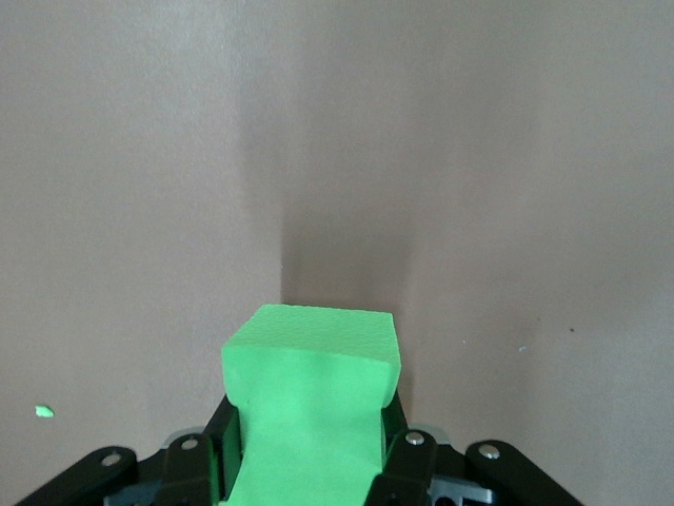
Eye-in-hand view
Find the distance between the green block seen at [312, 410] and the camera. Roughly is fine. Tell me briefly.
The camera is 132 mm from the green block seen at [312, 410].
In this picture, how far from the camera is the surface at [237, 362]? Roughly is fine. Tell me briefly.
The camera is 130 mm from the surface at [237, 362].
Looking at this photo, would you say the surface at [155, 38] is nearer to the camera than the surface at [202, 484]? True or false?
False
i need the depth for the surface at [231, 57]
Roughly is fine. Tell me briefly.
Close to 191 mm.
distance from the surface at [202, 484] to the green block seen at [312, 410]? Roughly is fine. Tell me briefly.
Looks like 47 mm.
